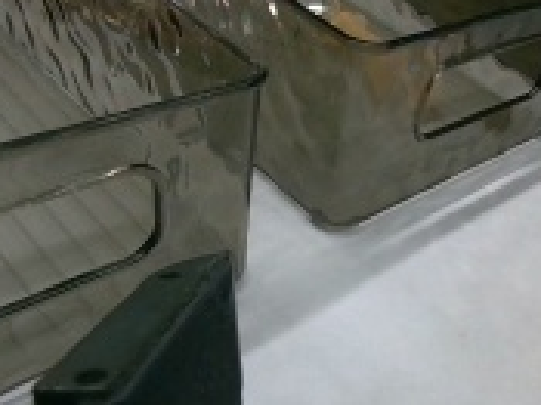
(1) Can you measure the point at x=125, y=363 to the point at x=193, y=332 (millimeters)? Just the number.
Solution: 13
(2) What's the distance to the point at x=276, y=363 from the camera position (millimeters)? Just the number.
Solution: 205
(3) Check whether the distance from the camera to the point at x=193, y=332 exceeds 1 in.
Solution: yep
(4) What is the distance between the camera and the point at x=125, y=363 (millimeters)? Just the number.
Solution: 72
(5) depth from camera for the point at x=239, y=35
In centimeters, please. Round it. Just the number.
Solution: 25
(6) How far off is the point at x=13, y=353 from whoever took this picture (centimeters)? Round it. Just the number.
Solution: 18
